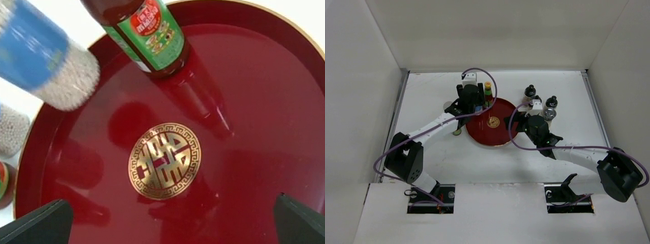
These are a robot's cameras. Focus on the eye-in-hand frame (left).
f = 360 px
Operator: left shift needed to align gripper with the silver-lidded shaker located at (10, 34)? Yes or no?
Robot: Yes
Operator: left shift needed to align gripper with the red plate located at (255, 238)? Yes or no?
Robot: No
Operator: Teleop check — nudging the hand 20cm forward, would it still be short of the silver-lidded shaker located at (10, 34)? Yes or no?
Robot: No
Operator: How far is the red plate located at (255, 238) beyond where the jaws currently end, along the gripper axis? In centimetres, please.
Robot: 4.0cm
